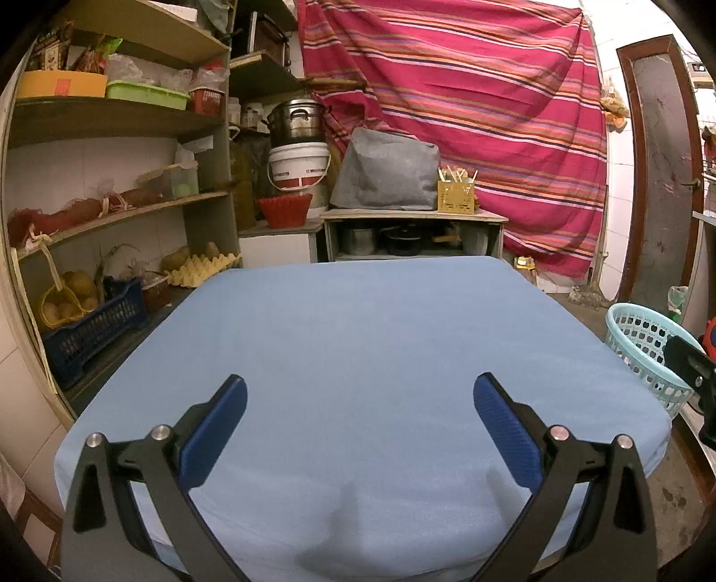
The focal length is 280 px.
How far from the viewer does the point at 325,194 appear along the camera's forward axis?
4.167ft

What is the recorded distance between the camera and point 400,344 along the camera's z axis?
339mm

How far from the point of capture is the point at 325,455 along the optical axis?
0.640 feet

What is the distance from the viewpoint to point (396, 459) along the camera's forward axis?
7.42 inches

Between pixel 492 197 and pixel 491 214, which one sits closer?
pixel 491 214

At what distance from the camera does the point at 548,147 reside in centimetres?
112.6

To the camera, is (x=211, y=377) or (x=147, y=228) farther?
(x=147, y=228)

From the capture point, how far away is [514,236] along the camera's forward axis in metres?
1.371

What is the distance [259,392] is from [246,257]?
907 mm

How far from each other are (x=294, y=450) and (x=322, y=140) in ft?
4.302

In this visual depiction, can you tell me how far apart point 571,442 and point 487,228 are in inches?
45.49

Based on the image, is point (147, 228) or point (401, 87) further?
point (401, 87)

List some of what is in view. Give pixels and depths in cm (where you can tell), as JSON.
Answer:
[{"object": "striped red curtain", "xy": [470, 112], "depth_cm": 112.6}, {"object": "dark blue crate", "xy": [93, 331]}, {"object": "low cabinet", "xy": [412, 233], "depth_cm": 116.7}, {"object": "plain blue cloth", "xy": [358, 340], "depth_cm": 35.3}]

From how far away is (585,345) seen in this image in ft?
0.929

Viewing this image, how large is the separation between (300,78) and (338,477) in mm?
1692

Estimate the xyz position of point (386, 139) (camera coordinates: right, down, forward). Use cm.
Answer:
(12.0, -66.2, 104.8)

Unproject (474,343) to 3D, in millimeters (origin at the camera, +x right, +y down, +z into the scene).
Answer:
(148, 62, 328)

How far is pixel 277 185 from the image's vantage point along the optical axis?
3.923ft
